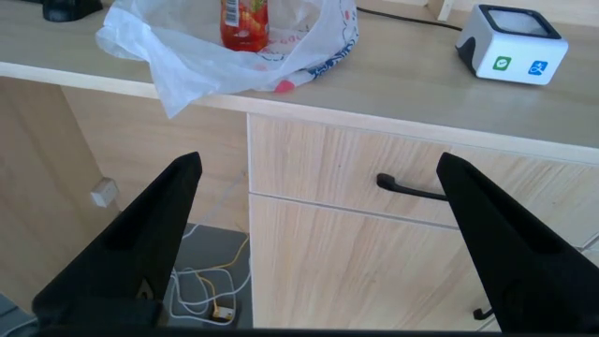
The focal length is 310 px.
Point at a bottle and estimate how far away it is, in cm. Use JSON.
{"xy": [244, 13], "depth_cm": 37.1}
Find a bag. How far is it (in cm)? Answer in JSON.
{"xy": [161, 32], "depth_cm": 25.9}
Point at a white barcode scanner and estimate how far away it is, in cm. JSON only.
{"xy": [510, 46], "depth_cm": 37.9}
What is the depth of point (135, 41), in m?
0.263
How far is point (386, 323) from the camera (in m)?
0.621
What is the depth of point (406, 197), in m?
0.381
